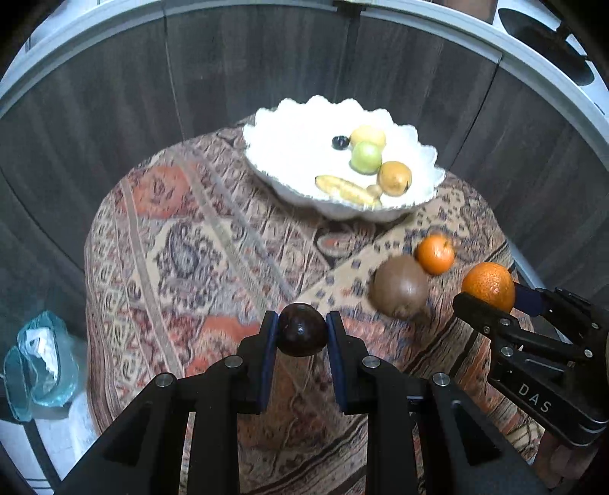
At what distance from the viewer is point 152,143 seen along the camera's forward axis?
36.5cm

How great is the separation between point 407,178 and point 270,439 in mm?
340

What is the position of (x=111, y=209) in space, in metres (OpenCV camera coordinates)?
(-0.290, -0.074, 0.264)

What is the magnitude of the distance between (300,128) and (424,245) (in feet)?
0.90

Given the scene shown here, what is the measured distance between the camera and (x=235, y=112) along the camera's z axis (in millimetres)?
439

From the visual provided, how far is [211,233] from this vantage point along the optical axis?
0.848 feet

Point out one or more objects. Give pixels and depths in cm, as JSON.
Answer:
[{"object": "dark plum", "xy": [302, 329], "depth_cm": 10.6}, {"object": "small orange", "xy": [436, 254], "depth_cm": 23.3}, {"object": "kiwi", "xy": [400, 291], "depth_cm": 19.5}, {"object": "banana", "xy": [345, 189], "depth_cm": 27.4}, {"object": "green fruit", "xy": [366, 157], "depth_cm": 30.6}, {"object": "counter", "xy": [213, 236], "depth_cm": 25.7}]

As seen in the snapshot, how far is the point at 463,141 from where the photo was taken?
0.36 metres

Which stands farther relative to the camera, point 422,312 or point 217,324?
point 422,312

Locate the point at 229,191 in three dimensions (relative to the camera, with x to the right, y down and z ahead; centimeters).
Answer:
(-9.8, -9.0, 29.8)

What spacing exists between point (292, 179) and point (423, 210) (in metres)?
0.20

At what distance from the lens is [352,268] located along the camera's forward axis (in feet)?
0.82

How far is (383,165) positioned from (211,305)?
29.1 cm

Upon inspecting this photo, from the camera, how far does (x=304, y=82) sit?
18.68 inches

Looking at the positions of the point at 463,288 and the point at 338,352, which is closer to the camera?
the point at 338,352

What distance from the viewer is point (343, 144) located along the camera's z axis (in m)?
0.35

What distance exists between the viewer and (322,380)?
186 millimetres
